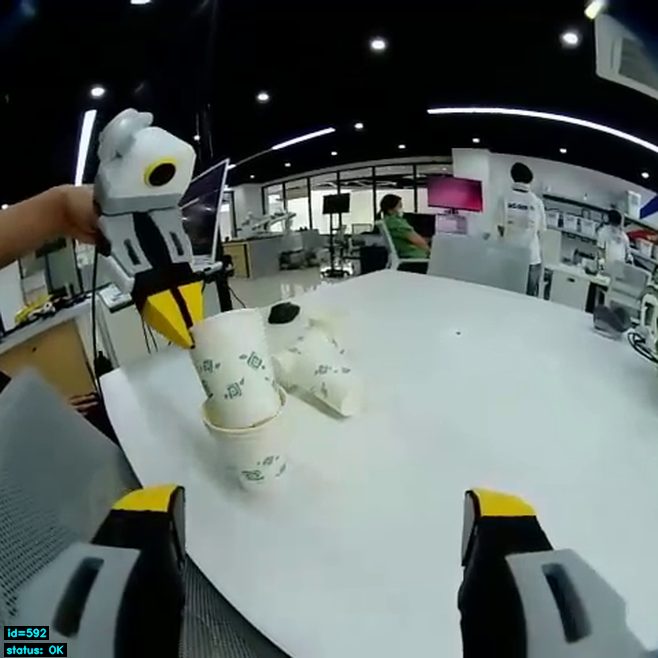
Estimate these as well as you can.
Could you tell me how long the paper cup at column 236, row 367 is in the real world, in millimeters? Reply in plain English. I'd guess 88 millimeters.
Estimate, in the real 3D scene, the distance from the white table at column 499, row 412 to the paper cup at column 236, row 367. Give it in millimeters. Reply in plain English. They're about 333 millimeters apart.
